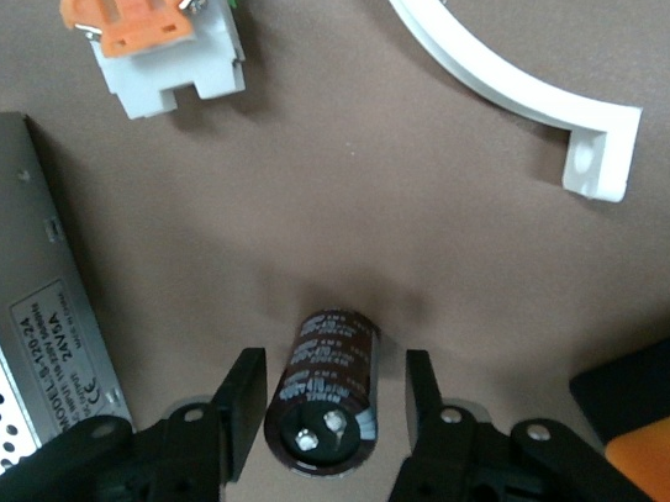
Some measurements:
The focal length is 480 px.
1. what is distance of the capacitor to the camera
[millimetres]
Roughly 119 millimetres from the viewpoint.
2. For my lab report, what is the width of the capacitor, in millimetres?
Just about 27 millimetres.
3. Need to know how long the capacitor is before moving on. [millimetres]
It's 47 millimetres long.
